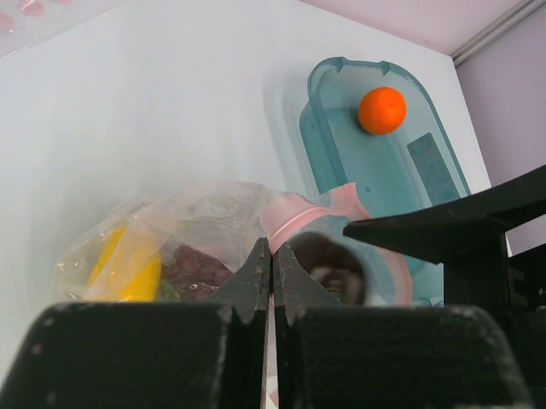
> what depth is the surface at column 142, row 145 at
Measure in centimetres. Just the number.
39.3
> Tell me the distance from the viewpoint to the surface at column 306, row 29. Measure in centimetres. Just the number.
60.1
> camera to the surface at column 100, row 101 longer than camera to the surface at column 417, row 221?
Yes
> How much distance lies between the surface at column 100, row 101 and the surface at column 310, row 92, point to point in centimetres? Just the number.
25.8
